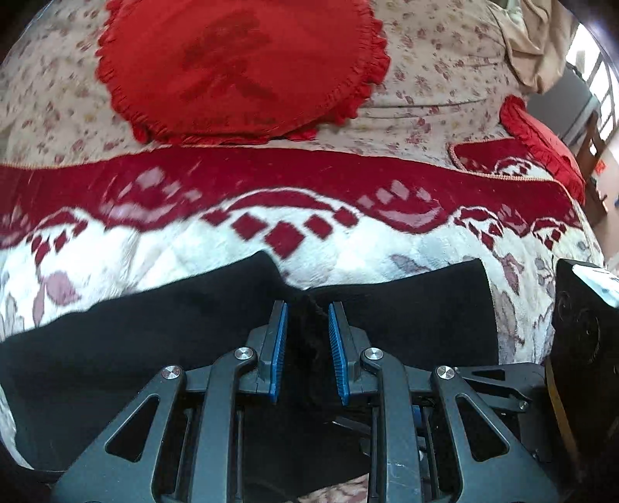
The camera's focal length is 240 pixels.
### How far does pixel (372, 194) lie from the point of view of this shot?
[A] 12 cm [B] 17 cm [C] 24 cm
[C]

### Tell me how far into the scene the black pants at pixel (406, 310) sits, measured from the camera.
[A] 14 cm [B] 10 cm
[A]

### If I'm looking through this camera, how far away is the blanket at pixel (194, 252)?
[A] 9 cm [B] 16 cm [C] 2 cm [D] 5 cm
[B]

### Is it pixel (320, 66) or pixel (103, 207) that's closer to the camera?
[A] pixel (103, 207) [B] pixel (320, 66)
[A]

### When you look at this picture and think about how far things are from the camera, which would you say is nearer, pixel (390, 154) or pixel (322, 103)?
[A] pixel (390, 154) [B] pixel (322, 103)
[B]

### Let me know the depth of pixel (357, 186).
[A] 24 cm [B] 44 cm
[A]

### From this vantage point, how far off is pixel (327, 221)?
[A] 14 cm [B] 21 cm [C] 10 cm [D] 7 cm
[B]

